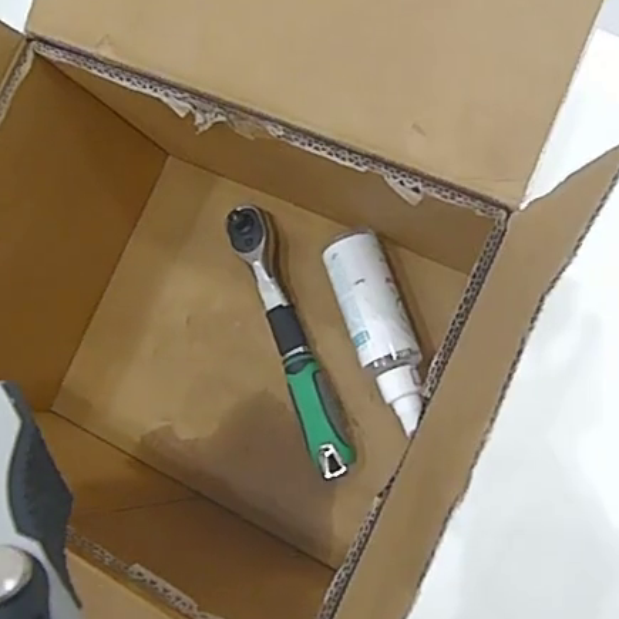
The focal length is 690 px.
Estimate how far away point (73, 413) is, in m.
0.51
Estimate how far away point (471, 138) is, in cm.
30.8
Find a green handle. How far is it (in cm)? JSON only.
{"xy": [323, 429], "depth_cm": 44.7}
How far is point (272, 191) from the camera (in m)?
0.49
